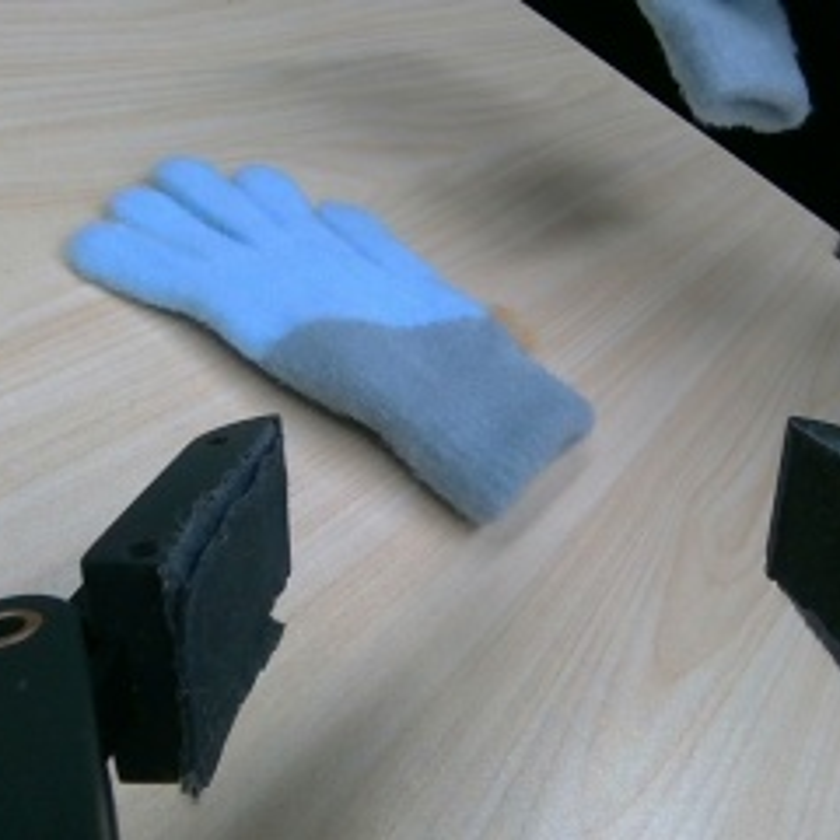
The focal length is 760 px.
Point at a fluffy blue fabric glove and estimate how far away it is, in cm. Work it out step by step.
Pixel: (292, 271)
Endpoints: (135, 186), (558, 453)
Size in pixels = √((558 - 135)² + (453 - 186)²) = 500 px
Physical size ≈ 13.2 cm
Distance = focal length · physical size / size in pixels = 760 · 13.2 / 500 = 20.1 cm
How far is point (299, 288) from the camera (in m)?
0.192
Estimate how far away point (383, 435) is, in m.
0.174
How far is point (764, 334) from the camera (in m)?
0.309
